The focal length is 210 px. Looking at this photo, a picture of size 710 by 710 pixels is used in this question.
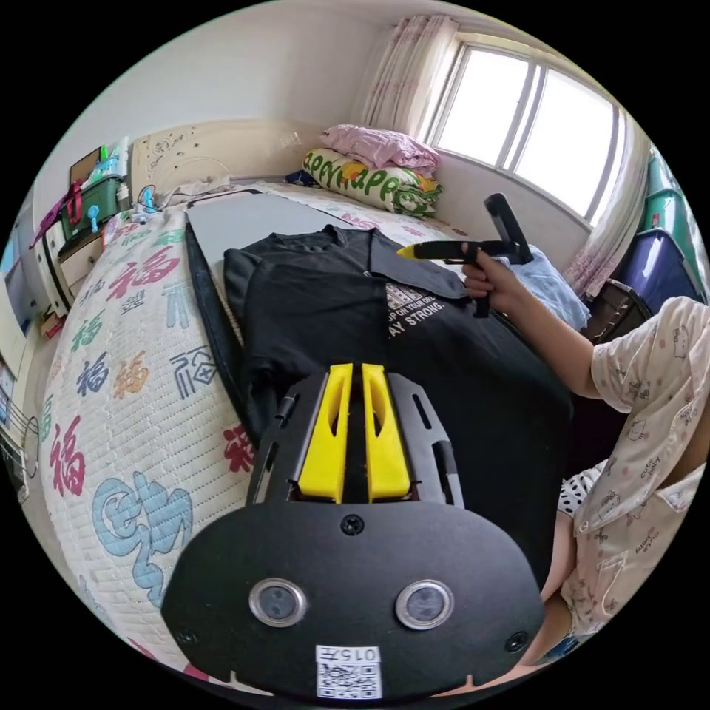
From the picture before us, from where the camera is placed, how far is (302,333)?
34.6 cm

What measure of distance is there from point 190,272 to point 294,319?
387 mm

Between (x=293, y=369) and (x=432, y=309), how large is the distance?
0.364 meters

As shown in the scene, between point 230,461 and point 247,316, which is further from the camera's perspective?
point 247,316

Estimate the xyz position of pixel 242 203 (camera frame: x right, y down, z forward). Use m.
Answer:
(-0.686, -0.953, 0.915)

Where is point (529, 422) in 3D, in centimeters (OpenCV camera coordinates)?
(35.5, 12.5, 33.0)

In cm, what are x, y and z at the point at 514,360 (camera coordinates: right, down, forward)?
(39.4, -0.3, 43.5)

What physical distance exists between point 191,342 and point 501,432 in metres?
0.579

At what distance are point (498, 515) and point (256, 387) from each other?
0.408 meters

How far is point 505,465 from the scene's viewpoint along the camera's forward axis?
0.268 m

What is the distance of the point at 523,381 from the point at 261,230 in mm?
942

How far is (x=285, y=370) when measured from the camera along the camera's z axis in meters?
0.288

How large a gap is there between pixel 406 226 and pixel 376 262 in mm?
869

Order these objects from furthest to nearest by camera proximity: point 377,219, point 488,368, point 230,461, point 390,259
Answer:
point 377,219 → point 390,259 → point 488,368 → point 230,461

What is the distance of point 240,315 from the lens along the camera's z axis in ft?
1.134

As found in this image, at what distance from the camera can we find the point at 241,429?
251mm

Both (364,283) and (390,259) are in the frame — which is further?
(390,259)

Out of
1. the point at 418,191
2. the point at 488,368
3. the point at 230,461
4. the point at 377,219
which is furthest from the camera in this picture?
the point at 418,191

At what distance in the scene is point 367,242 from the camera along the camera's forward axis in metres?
0.679

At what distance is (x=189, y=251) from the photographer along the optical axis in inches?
19.27

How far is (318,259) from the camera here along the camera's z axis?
0.515 m

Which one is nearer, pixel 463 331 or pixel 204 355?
pixel 204 355

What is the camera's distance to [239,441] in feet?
0.792
